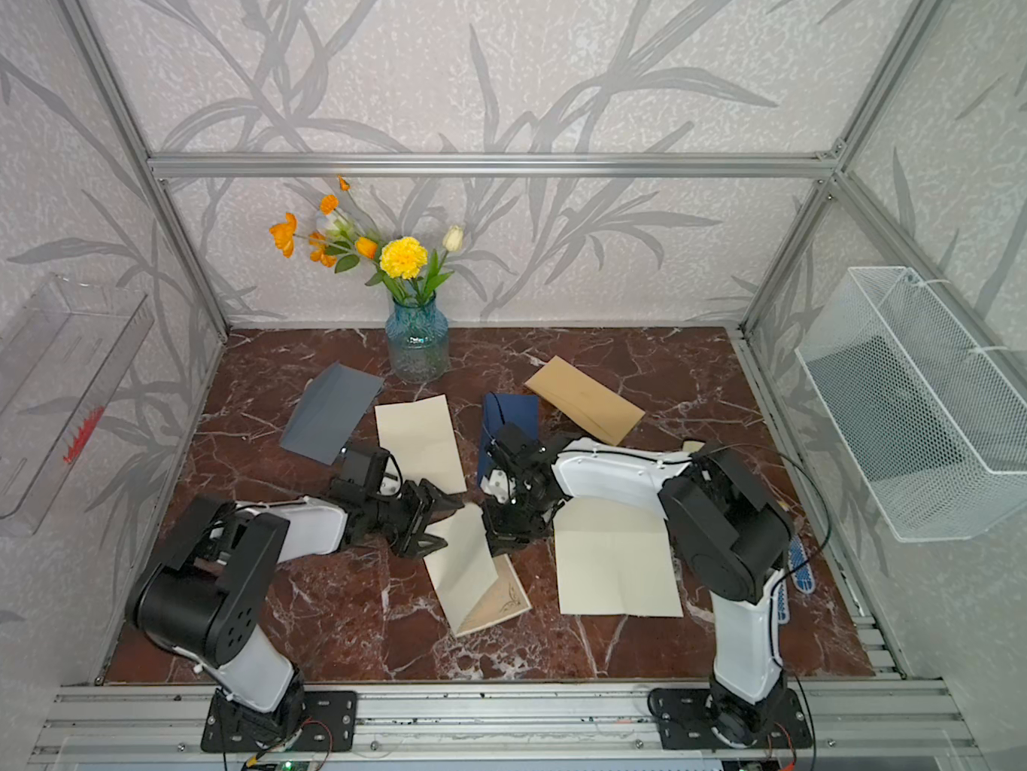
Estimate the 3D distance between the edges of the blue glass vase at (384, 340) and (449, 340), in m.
0.126
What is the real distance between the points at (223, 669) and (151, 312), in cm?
75.8
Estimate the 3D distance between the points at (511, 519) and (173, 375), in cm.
73.4
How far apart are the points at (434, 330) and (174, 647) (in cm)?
70.2
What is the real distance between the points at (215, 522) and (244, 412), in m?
0.624
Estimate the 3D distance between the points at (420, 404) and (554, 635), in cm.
48.1
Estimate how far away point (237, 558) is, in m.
0.481
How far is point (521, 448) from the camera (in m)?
0.790
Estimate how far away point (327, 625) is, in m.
0.837
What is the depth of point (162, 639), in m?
0.465
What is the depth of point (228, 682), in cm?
55.8
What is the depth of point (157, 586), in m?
0.472
